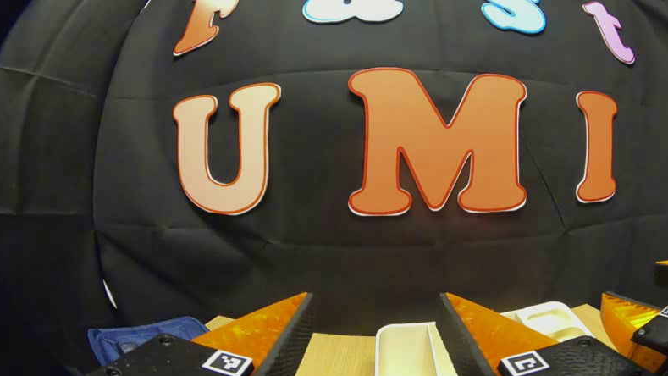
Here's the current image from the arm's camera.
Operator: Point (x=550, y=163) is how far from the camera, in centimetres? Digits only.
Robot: 44.3
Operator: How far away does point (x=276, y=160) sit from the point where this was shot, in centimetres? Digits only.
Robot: 55.4
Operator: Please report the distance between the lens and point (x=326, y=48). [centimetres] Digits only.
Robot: 50.0
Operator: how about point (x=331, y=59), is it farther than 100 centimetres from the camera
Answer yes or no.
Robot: no
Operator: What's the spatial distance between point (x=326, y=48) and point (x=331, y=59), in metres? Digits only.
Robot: 0.034
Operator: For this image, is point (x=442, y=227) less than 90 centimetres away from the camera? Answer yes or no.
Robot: yes
